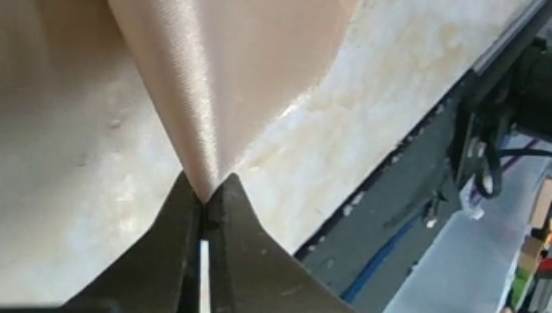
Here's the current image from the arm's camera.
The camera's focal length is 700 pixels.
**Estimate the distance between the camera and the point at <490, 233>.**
669 millimeters

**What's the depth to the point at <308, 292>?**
86 millimeters

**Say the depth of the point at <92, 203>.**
160 millimeters

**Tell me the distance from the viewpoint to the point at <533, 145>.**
536 millimeters

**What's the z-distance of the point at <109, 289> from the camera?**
85 millimeters

